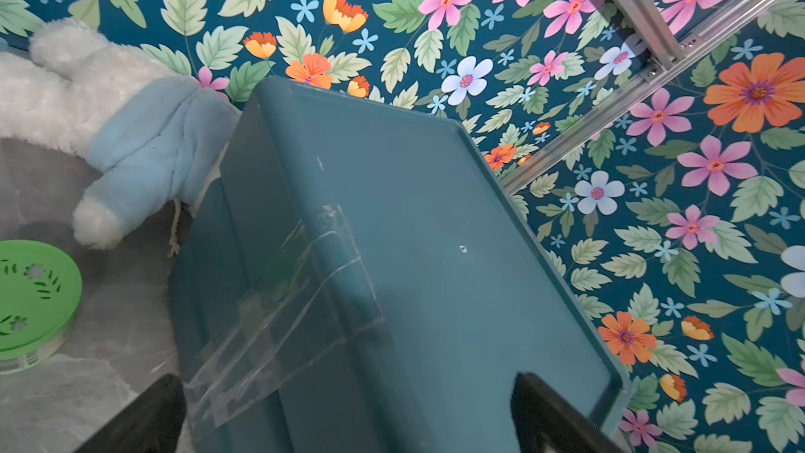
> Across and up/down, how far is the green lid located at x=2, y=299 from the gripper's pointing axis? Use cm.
21.1 centimetres to the left and 5.2 centimetres down
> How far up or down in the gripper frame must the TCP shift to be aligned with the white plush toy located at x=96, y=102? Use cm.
3.0 centimetres up
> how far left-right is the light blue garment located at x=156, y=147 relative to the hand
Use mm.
167 millimetres to the left
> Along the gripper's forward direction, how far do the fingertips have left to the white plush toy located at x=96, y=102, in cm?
about 21.6 centimetres
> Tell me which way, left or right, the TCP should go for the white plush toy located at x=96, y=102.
left
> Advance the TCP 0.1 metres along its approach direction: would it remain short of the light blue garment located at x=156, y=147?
yes
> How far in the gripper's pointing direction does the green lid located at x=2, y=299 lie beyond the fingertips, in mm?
about 92 millimetres
